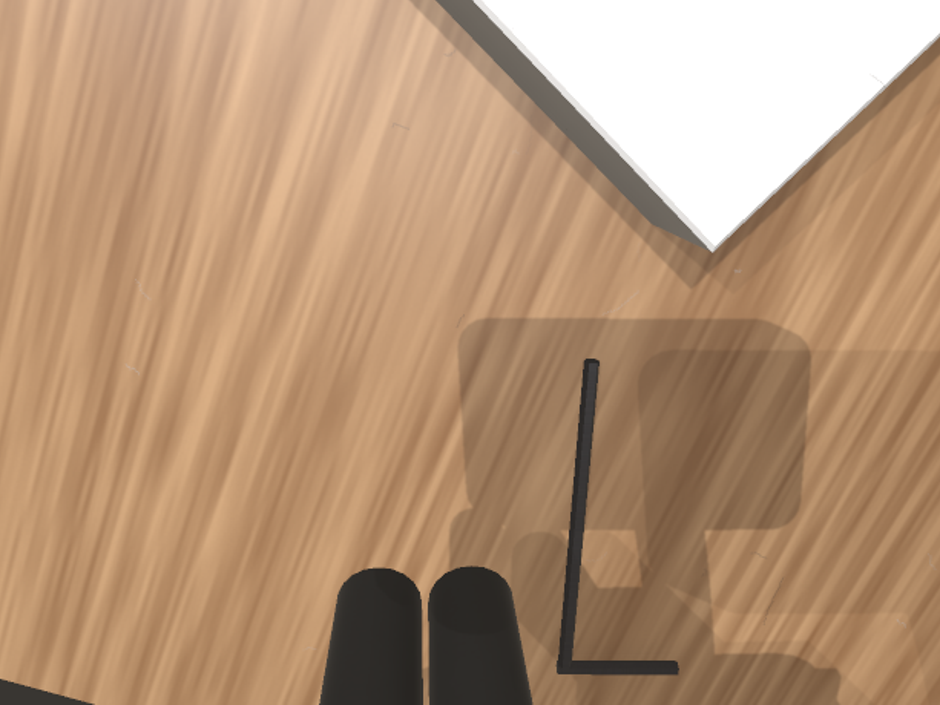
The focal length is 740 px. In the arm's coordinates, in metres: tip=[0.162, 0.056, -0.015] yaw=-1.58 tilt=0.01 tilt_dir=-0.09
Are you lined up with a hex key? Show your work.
Hex key: at (577, 550)
Where the gripper would land: (423, 438)
Offset right in the image: about 0.034 m
Offset up in the image: about -0.028 m
Image right, in the arm's axes = (cos(yaw), sin(yaw)) = (cos(-1.58), sin(-1.58)) = (-0.009, -1.000)
Image up, in the arm's axes = (-sin(yaw), cos(yaw)) = (1.000, -0.009)
Move = offset right * image right + offset up * image up = 0.034 * (-0.009, -1.000) + (-0.028) * (1.000, -0.009) = (-0.028, -0.034) m
New position = tip + move = (0.162, 0.056) + (-0.028, -0.034) = (0.134, 0.022) m
Distance to move = sqrt((-0.028)^2 + (-0.034)^2) = 0.044 m
Lined up (within 0.02 m)? 0.044 >= 0.02, so no
